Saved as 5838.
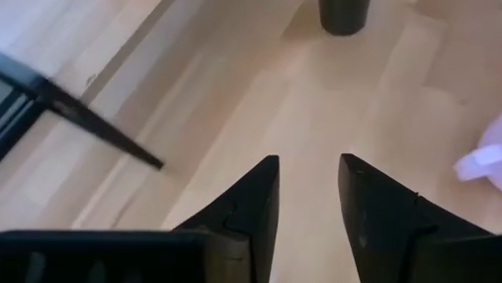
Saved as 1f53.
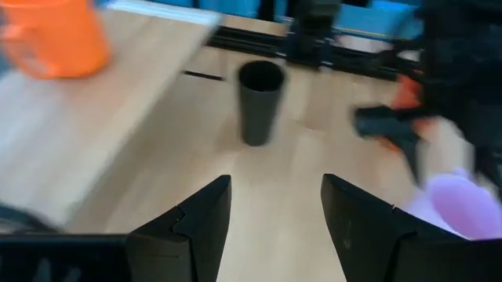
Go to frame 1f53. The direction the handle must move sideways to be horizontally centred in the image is right.
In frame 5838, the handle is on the right.
